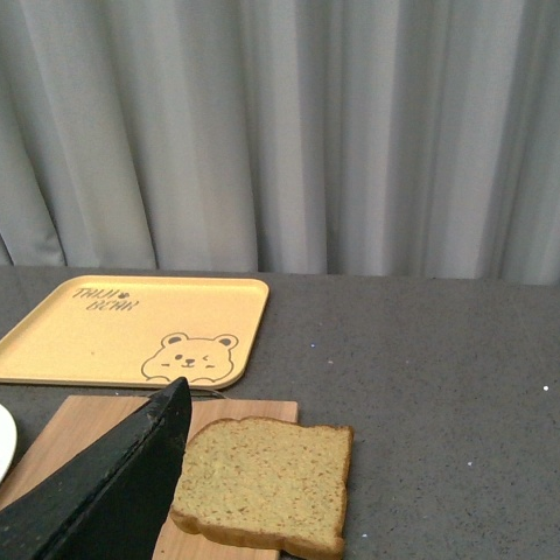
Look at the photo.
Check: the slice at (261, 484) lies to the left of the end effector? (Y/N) Y
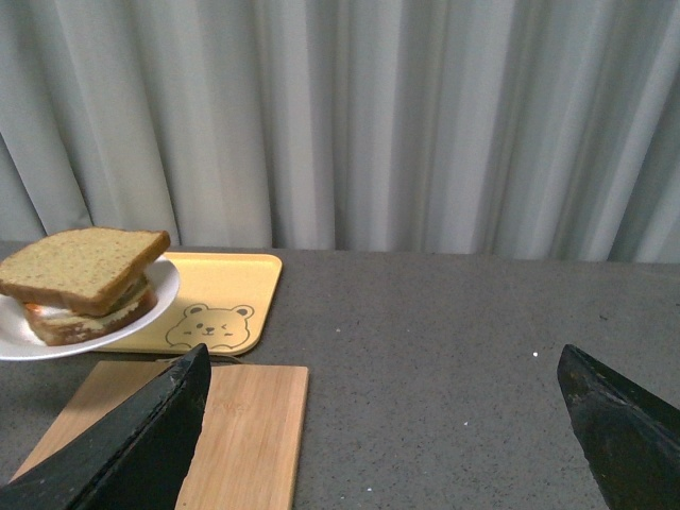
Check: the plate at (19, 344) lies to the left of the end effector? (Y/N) Y
